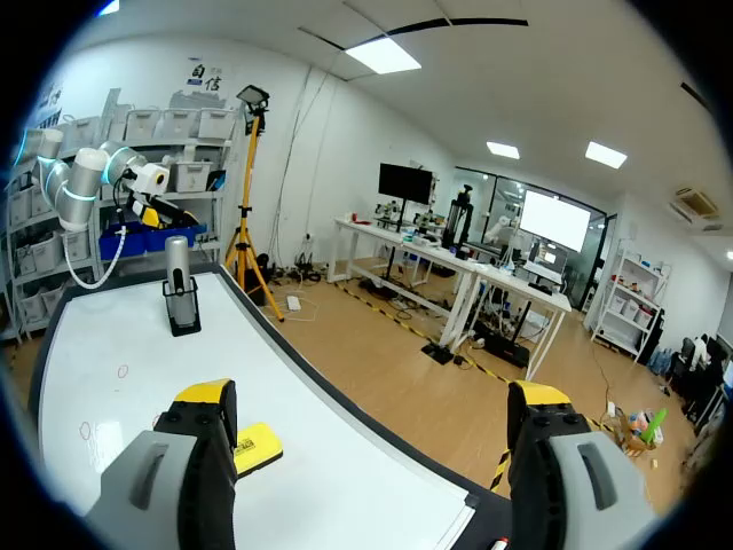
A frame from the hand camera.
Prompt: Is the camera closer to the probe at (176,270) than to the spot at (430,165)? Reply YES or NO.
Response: YES.

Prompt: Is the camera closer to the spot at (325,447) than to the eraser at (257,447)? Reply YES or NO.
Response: NO.

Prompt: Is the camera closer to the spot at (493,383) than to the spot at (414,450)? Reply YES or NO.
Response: NO.

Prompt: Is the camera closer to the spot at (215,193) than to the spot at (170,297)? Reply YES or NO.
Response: NO.

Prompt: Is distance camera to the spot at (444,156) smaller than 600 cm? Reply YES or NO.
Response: YES.

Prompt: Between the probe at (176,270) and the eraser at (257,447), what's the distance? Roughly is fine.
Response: 34 cm.

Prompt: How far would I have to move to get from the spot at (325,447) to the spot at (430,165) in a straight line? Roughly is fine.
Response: 513 cm.

